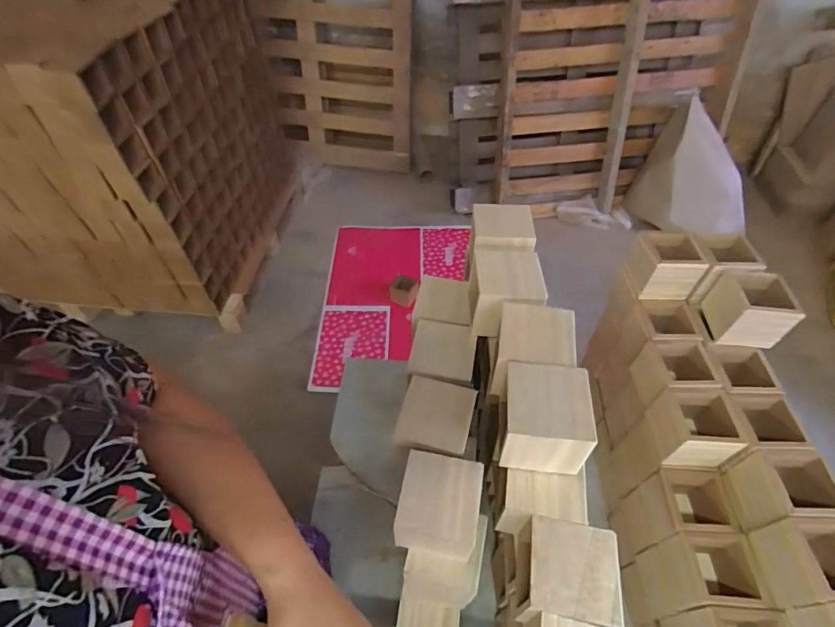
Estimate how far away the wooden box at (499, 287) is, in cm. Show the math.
Edge pixels: (492, 249), (492, 337)
Real size ≈ 12.9 cm
Size in the image = 337 - 249 = 88 px
Focal length ≈ 440 px
Distance from the camera = focal length * real size / size in the image = 440 * 12.9 / 88 = 64.5 cm
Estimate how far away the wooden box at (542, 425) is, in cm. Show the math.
Edge pixels: (548, 365), (548, 473)
Real size ≈ 12.6 cm
Size in the image = 473 - 365 = 108 px
Distance from the camera = focal length * real size / size in the image = 440 * 12.6 / 108 = 51.3 cm
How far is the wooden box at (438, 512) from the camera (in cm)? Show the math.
Edge pixels: (447, 455), (428, 553)
Real size ≈ 11.8 cm
Size in the image = sqrt((447 - 428)^2 + (553 - 455)^2) = 100 px
Distance from the camera = focal length * real size / size in the image = 440 * 11.8 / 100 = 51.9 cm
